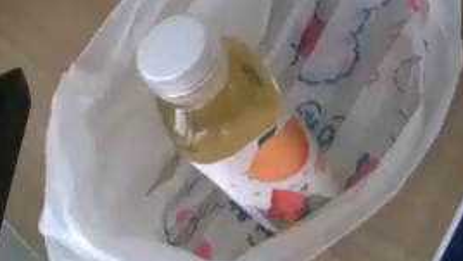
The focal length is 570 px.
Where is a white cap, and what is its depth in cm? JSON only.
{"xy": [178, 57], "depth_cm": 24.8}
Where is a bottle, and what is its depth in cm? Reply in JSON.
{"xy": [235, 130], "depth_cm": 26.7}
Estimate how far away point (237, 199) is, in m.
0.32
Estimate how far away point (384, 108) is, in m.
0.39
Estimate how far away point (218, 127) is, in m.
0.27
